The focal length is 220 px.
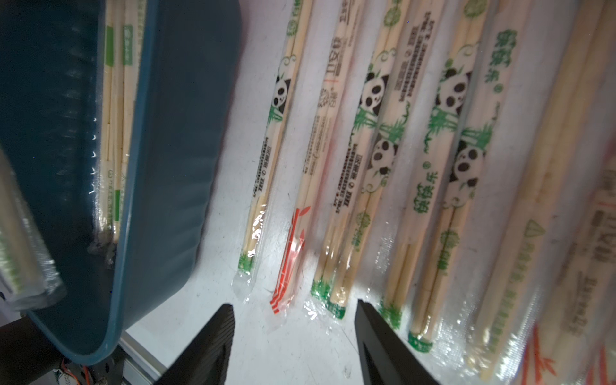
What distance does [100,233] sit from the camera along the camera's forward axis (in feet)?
0.652

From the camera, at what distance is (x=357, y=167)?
0.380 feet

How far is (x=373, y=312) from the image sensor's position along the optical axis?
3.35 inches

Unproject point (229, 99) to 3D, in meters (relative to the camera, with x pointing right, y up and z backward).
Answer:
(-0.046, 0.057, -0.143)

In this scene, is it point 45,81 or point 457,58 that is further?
point 45,81

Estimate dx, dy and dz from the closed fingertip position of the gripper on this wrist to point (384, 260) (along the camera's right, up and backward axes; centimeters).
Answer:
(4.6, 1.6, -2.3)

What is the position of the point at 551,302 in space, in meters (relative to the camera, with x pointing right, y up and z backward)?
(0.108, -0.044, -0.093)

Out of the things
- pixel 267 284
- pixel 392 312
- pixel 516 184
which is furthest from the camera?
pixel 267 284

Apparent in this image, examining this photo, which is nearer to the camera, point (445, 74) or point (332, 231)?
point (445, 74)

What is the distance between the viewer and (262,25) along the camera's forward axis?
5.14 inches

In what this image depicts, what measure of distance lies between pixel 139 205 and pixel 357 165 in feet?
0.346

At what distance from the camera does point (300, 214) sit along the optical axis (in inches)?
5.13

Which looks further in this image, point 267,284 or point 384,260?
point 267,284

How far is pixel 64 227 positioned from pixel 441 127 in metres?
0.311

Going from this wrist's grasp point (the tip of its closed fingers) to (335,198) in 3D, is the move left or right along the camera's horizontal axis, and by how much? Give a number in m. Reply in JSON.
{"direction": "right", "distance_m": 0.020}

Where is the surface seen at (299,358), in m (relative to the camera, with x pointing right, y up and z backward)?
(0.000, -0.104, -0.146)

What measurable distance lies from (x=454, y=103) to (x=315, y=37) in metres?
0.078

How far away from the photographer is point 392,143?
0.355 ft

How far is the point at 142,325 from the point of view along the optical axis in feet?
0.686

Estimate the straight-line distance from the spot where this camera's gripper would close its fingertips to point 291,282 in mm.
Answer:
43

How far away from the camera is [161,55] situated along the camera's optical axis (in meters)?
0.087

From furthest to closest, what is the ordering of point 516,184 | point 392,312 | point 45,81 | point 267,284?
point 45,81, point 267,284, point 392,312, point 516,184

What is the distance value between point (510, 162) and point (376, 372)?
0.099m

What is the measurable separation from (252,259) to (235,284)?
0.087 ft

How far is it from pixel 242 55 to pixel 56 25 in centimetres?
16.7

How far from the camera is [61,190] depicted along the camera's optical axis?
0.658 ft

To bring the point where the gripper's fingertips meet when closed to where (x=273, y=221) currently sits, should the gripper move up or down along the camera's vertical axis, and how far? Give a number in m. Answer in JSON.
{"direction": "up", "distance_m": 0.033}
